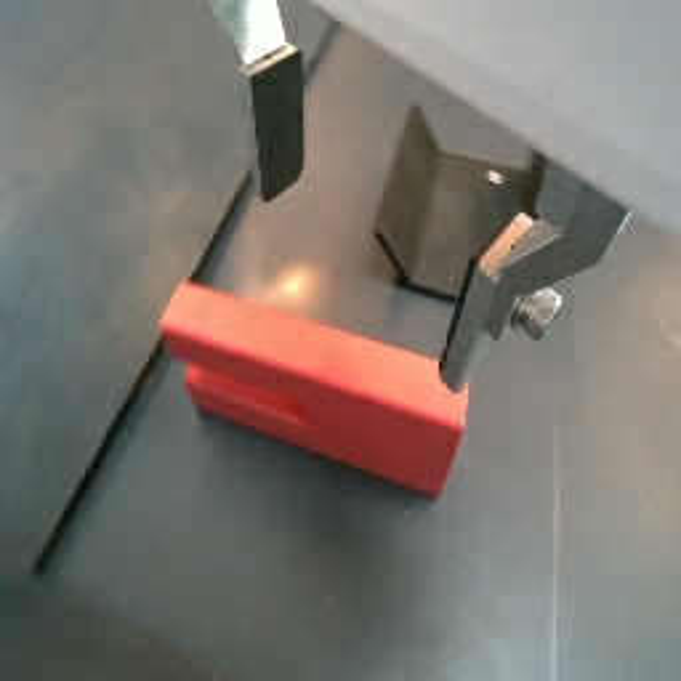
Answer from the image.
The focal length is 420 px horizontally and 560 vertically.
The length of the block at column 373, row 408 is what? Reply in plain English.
That's around 15 cm.
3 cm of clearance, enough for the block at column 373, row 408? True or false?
false
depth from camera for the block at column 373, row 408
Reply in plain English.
Around 19 cm.
